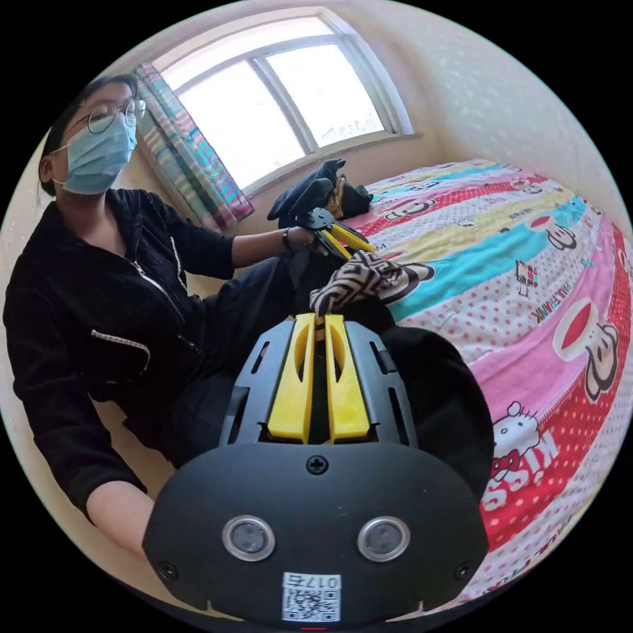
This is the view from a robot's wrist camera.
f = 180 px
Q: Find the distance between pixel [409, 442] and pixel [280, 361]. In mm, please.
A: 63 mm
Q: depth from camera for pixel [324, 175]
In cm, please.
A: 51.5 cm
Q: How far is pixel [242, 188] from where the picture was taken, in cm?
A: 116.2 cm
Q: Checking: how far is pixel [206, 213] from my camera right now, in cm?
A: 95.7 cm
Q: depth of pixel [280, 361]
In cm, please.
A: 8.4 cm
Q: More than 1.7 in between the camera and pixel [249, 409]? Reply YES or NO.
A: YES
